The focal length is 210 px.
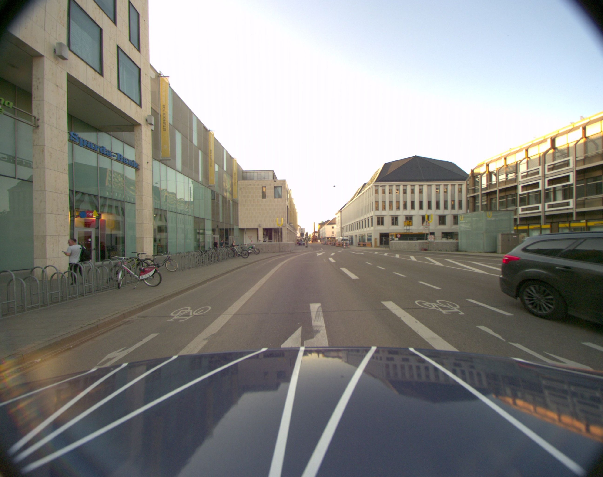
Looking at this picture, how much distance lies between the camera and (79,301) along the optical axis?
6.12 m

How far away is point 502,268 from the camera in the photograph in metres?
4.33

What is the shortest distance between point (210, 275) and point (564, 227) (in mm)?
34380

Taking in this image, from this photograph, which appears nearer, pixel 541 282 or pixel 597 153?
pixel 541 282

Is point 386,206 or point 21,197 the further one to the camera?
point 386,206

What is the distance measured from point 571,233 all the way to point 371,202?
27465 mm

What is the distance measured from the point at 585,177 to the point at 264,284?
32.4 m

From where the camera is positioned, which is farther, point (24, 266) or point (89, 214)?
point (89, 214)

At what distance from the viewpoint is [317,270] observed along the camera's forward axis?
36.6 feet

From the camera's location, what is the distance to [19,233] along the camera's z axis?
10.2 metres

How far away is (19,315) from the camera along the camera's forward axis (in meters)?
4.92

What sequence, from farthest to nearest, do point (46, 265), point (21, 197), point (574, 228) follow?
point (574, 228) > point (21, 197) > point (46, 265)

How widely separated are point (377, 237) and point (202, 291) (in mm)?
40770

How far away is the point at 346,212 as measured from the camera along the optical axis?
73083mm

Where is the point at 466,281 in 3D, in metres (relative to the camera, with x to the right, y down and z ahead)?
(5.64, 1.39, 7.30)

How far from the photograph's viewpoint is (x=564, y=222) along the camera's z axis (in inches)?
894

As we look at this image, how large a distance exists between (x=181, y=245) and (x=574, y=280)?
87.5 feet

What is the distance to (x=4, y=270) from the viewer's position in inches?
382

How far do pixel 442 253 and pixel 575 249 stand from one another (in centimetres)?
1938

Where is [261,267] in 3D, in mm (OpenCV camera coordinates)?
(-2589, 1630, 13255)

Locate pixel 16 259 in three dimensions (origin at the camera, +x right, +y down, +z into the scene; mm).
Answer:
(-13692, 865, 10133)

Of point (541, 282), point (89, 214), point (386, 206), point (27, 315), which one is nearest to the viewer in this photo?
point (541, 282)

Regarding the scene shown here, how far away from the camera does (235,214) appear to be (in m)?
43.7
